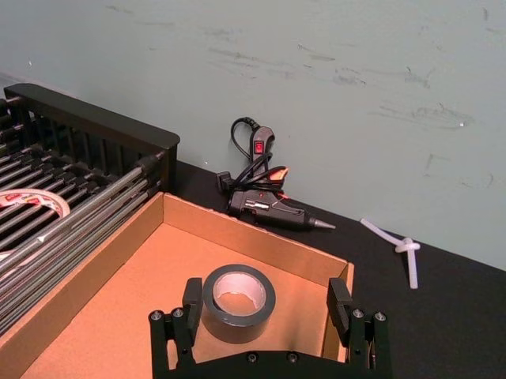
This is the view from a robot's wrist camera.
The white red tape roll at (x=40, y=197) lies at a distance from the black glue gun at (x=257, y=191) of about 0.220 meters.
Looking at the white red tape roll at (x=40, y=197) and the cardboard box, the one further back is the white red tape roll.
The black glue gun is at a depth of 0.351 meters.
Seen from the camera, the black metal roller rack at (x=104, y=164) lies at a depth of 0.344 meters.
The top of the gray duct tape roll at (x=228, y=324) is 0.032 meters above the work surface.
